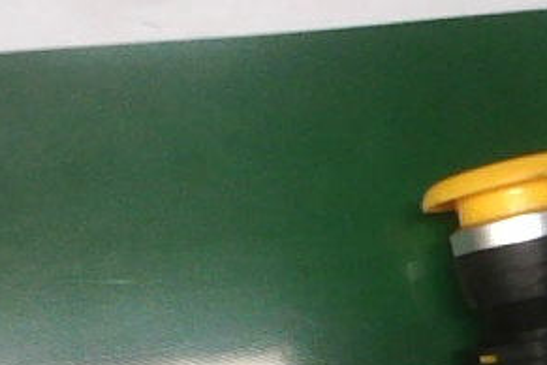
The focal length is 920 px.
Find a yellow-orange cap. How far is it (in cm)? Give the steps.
Location: (517, 185)
Edges: (501, 163), (514, 216)
Size in pixels = √((514 − 501)² + (216 − 163)²) = 55 px
Real size ≈ 1.2 cm
Distance = focal length × real size / size in pixels = 920 × 1.2 / 55 = 20.1 cm
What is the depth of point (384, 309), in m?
0.230
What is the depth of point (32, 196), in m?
0.222
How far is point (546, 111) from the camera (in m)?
0.243
